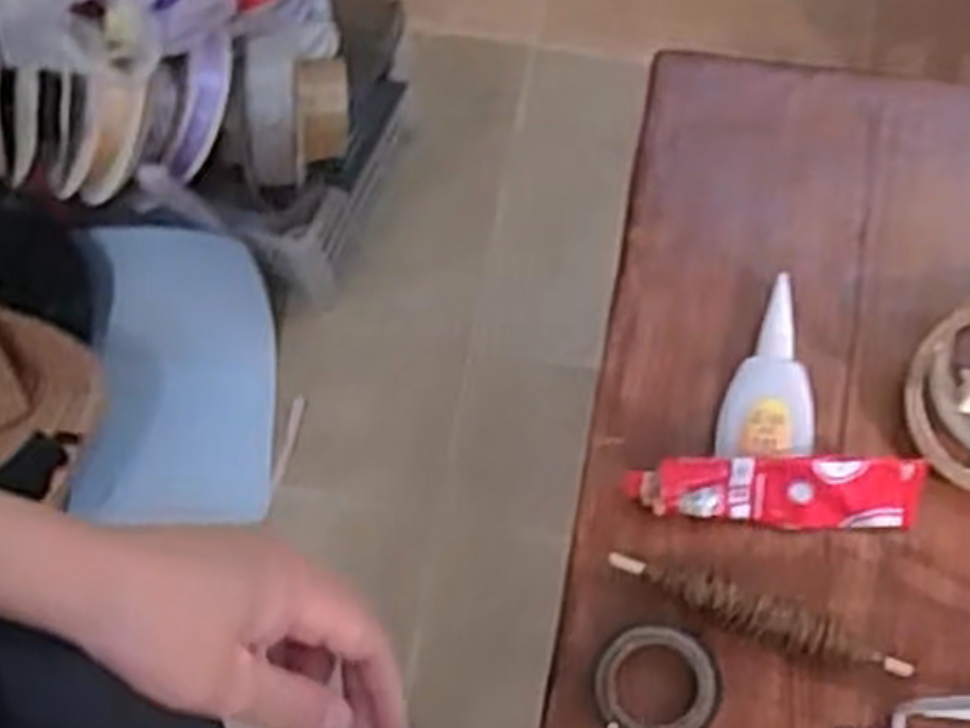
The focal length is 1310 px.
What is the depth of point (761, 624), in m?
0.559
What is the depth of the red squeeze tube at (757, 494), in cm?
58.5
